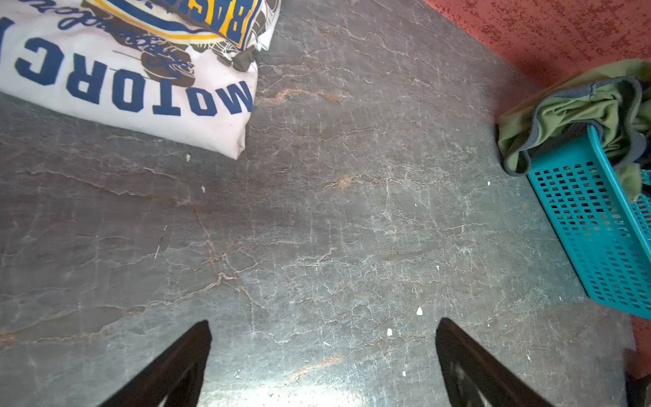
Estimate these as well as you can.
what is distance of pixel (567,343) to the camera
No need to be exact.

Roughly 38cm from the viewpoint.

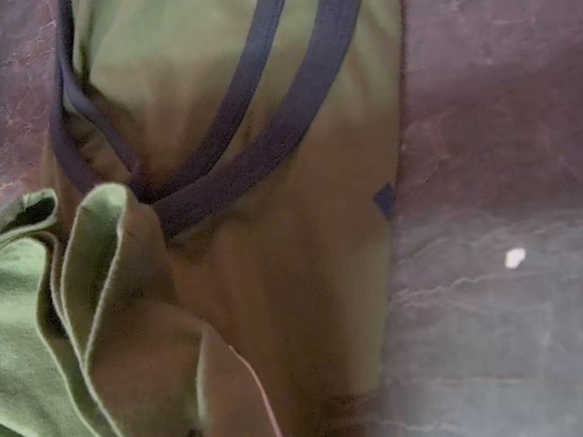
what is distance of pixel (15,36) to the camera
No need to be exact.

Roughly 29cm from the viewpoint.

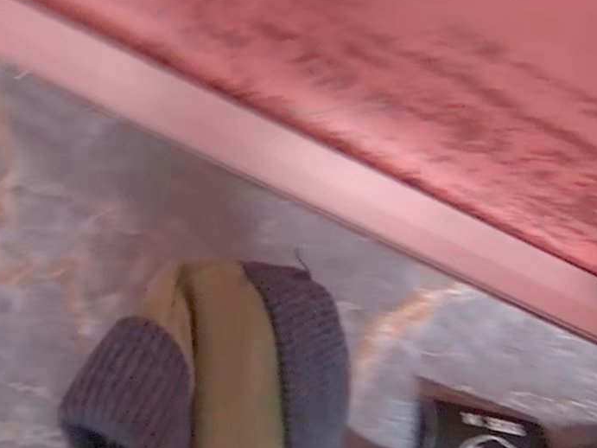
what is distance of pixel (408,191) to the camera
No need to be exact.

Roughly 19cm from the viewpoint.

